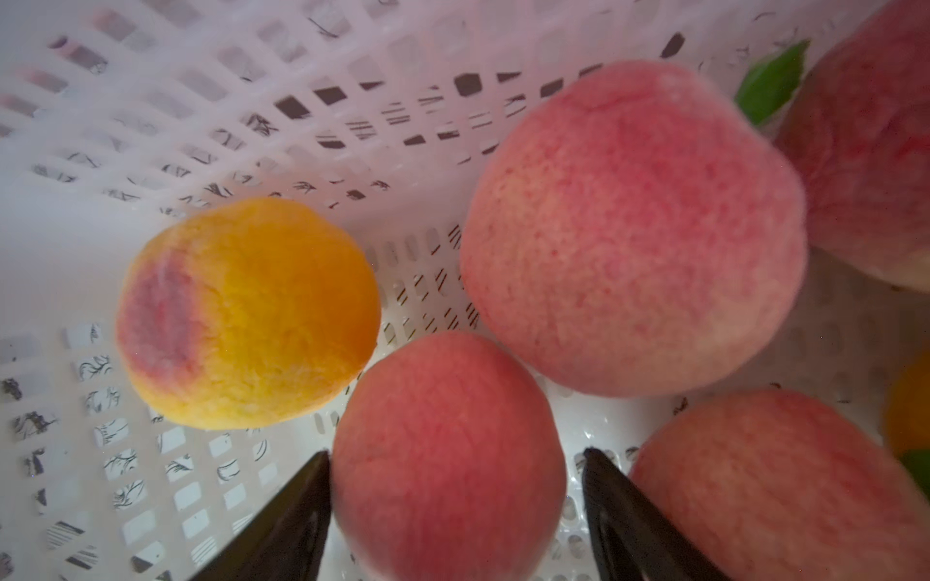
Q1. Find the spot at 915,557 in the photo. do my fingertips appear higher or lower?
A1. higher

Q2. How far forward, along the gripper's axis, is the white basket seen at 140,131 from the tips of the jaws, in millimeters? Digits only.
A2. 25

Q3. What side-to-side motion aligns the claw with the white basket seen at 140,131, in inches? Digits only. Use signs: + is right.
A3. -3.1

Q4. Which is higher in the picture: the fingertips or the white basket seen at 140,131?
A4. the white basket seen at 140,131

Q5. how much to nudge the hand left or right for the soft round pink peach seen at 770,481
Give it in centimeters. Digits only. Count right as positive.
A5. +6.4

